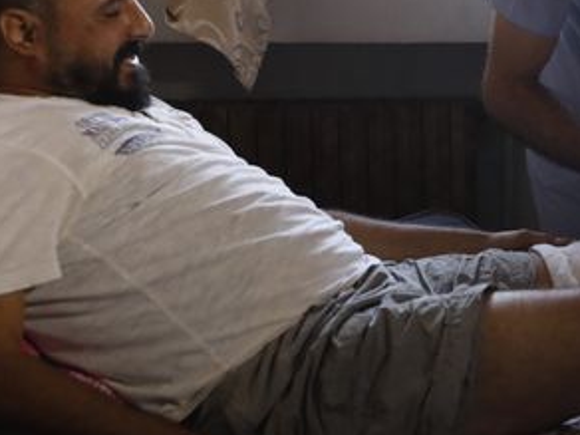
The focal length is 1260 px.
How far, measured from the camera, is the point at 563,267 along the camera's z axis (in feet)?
5.83

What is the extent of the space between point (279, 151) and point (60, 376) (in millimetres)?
1343

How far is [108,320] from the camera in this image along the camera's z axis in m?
1.47

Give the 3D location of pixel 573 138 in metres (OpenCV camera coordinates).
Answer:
(0.44, -0.12, 1.95)

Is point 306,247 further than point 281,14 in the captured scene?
No

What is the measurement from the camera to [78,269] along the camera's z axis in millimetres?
1458

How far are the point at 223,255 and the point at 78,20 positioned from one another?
0.35 meters

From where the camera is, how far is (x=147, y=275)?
146cm

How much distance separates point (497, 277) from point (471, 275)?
4 centimetres

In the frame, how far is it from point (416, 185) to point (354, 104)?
8.5 inches

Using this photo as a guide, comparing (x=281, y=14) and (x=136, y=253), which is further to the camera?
(x=281, y=14)

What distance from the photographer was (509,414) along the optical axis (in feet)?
4.64

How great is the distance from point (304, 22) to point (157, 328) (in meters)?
1.25

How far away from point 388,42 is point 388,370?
1.31 metres

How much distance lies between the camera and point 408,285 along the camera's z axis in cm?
161

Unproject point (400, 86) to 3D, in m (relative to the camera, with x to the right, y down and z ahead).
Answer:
(0.24, -0.29, 2.79)

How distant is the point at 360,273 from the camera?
159 cm

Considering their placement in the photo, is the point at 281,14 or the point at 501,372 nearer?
the point at 501,372

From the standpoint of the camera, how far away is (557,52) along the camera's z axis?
85.8 inches

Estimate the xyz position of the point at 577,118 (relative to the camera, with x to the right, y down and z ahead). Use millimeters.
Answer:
(488, -167, 2111)

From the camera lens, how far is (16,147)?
147cm
